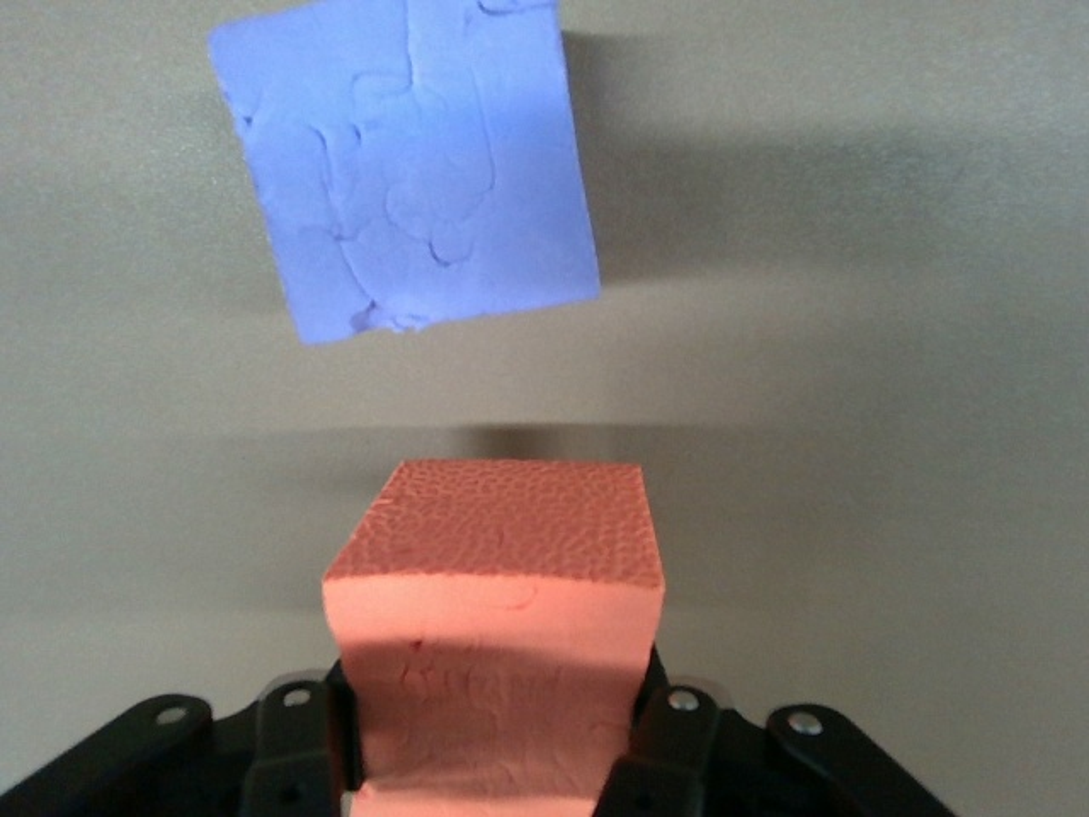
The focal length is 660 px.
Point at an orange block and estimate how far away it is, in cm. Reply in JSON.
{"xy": [494, 588], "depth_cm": 10.9}
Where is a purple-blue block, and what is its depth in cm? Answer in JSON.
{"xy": [405, 126], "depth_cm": 11.7}
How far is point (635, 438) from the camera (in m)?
0.198
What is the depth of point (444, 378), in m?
0.193
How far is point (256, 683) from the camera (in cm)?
23.5
